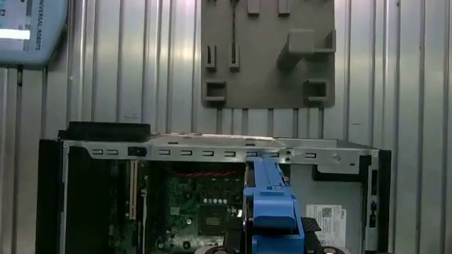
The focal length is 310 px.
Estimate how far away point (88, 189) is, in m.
0.38
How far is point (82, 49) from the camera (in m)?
0.49
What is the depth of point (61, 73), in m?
0.49
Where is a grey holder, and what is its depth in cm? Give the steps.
Pixel: (267, 34)
Opposite edges: (202, 37), (335, 37)
Size in the image = 335 - 202 = 133 px
True size ~ 20.2 cm
Depth = focal length * true size / size in the image = 310 * 20.2 / 133 = 47.1 cm
